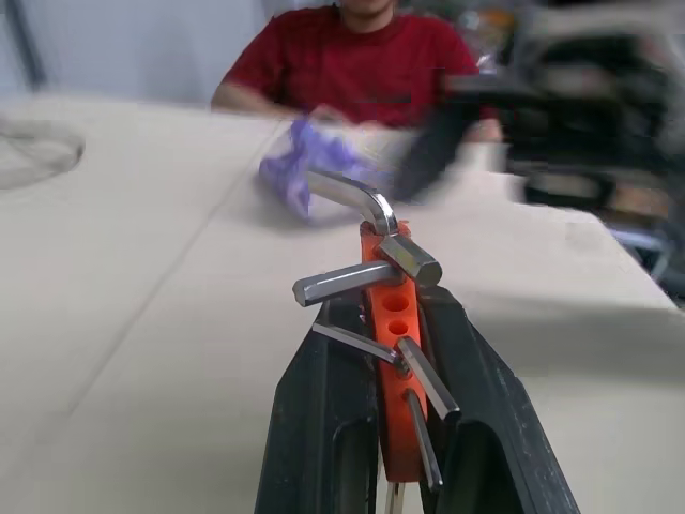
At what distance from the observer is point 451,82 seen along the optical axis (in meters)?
0.152

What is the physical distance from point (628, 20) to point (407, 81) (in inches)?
32.86

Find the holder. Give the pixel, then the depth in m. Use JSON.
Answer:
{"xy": [387, 322], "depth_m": 0.073}

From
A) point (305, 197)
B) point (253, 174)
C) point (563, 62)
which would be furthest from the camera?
point (253, 174)

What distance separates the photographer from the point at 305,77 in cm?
92.3

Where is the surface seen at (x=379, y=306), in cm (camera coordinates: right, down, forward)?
(0.6, 0.8, 7.5)

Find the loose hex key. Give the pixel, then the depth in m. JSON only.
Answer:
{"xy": [349, 194], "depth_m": 0.091}

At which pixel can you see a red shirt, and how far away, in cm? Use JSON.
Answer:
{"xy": [353, 54], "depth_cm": 90.5}

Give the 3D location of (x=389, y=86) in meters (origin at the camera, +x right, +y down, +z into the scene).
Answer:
(0.099, -0.377, 0.912)

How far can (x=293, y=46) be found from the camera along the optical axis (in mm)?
920

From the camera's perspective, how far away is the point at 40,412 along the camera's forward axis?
200 mm

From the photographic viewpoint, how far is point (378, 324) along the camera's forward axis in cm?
7.2

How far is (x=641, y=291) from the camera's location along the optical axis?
34.2cm

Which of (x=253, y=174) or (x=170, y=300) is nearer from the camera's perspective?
(x=170, y=300)

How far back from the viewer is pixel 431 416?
64mm

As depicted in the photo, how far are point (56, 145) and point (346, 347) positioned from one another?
525mm

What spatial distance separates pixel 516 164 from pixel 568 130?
22 millimetres

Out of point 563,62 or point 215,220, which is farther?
point 215,220

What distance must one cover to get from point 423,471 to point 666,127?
0.487 ft

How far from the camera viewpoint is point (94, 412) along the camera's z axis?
0.667ft
